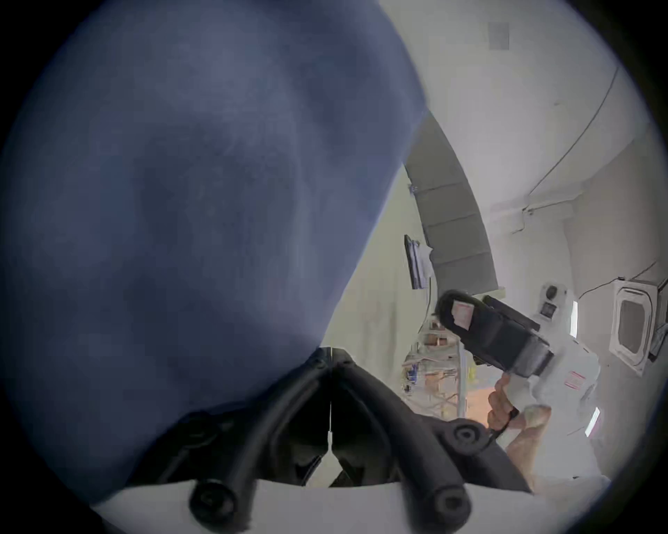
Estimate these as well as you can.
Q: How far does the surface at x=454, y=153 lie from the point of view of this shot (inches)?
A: Approximately 27.8 in.
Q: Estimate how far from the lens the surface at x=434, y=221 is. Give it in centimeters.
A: I'd say 75.2 cm.
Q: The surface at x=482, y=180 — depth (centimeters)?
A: I'd say 205.0 cm.
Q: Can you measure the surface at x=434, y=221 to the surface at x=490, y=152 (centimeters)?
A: ~169.6 cm
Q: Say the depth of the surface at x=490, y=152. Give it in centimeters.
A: Maybe 139.5 cm.
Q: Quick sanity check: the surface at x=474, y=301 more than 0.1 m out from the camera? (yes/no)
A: Yes.
